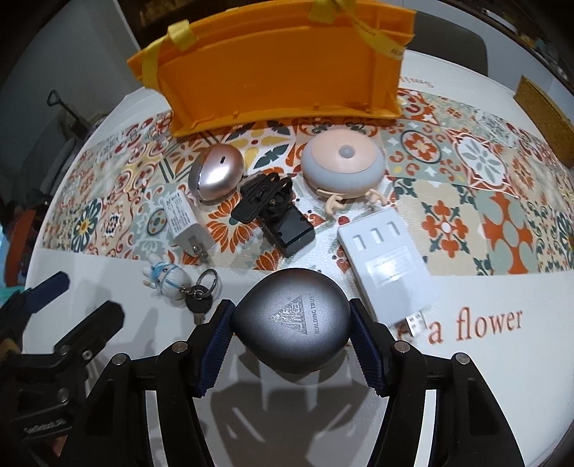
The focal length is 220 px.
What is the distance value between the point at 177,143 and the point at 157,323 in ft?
0.76

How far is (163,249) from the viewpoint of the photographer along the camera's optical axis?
0.19m

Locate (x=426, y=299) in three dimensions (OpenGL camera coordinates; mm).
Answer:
(89, -34, -122)

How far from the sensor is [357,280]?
15.1 cm

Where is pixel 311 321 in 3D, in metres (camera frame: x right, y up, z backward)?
(0.010, -0.033, -0.095)

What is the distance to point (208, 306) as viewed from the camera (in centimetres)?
15.5

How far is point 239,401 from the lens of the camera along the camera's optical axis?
128 millimetres

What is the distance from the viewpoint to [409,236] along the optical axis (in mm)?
140

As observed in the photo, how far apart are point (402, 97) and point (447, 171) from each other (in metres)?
0.15

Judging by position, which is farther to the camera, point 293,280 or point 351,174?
point 351,174

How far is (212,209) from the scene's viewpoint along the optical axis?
193 mm

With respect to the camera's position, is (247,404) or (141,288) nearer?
(247,404)

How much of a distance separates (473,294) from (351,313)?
0.399 ft

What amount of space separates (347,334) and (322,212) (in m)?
0.10

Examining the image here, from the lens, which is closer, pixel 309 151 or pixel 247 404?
pixel 247 404

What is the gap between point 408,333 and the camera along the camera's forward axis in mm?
130

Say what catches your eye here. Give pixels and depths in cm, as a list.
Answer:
- white USB hub (389,266): 13.4 cm
- grey rounded case (292,322): 9.5 cm

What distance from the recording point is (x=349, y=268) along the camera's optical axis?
0.15 meters
